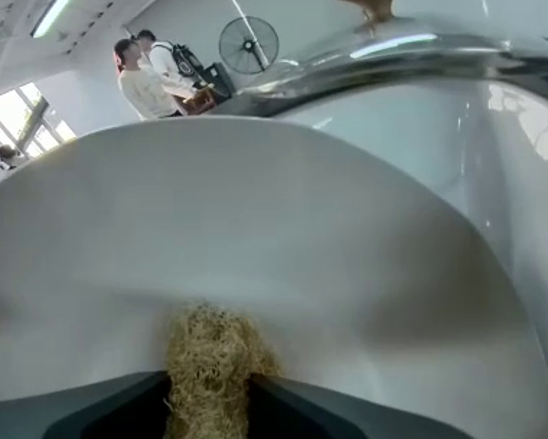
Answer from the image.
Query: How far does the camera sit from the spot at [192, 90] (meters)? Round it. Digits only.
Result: 1.77
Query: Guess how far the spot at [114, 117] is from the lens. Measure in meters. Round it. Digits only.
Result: 3.42
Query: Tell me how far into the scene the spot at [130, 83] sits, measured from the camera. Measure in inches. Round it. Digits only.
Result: 56
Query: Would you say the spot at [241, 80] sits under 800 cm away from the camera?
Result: Yes
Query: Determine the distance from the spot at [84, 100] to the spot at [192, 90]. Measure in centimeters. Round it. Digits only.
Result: 341
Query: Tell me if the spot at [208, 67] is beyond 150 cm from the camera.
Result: Yes
